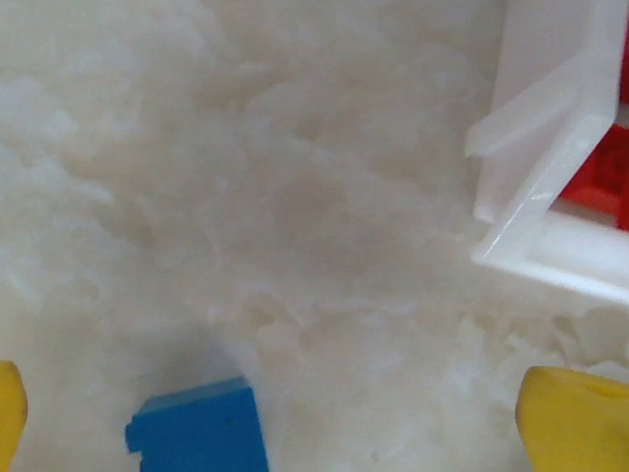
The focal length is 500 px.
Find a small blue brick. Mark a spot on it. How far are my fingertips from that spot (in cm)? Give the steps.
Where the fingertips would meet: at (271, 389), depth ~ 9.4 cm
Small blue brick: at (200, 447), depth ~ 15.7 cm
Ahead = object depth - fingertip depth = 15.7 - 9.4 = 6.3 cm
Right of the fingertips ~ -2.2 cm
Down from the fingertips ~ 4.2 cm
Total distance = sqrt(ahead**2 + right**2 + down**2) = sqrt(6.3**2 + (-2.2)**2 + 4.2**2) = 7.9 cm
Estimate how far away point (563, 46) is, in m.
0.169
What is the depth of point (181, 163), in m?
0.208
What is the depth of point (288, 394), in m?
0.194
